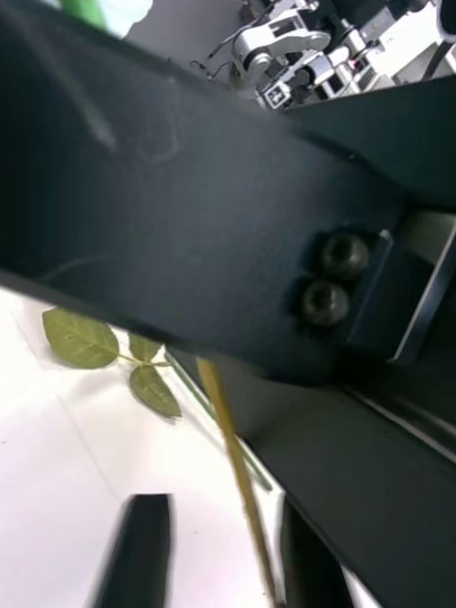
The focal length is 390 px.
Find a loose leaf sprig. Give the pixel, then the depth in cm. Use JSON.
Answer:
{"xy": [84, 340], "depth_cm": 30.0}

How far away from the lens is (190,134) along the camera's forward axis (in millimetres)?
41

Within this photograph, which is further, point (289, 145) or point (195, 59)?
point (195, 59)

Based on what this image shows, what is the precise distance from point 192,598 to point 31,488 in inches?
5.70

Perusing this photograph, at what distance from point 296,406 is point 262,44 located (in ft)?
7.043

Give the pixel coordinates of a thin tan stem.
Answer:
[240,471]

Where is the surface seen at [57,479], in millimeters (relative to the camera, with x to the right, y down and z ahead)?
(-111, 115, 253)

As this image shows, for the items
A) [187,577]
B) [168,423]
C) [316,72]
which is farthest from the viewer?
[316,72]

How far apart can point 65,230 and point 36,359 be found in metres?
0.272

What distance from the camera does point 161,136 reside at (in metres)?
0.041

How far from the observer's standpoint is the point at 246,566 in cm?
32.4

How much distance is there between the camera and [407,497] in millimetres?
49

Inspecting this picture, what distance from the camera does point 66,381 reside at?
0.288 metres

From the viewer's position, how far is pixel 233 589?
0.306 metres

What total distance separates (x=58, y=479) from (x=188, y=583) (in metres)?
0.126

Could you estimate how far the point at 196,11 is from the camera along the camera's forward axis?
3228mm

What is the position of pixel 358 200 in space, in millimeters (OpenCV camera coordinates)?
(17, -13, 50)

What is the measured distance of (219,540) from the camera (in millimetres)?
318

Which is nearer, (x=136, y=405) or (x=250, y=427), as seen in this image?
(x=250, y=427)
